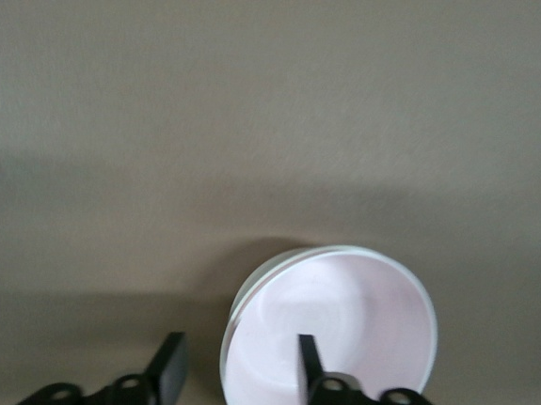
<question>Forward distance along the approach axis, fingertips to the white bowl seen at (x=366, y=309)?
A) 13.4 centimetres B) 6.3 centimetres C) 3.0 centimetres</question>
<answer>B</answer>
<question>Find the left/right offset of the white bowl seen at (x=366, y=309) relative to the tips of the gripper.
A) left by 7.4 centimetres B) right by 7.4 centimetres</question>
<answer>B</answer>
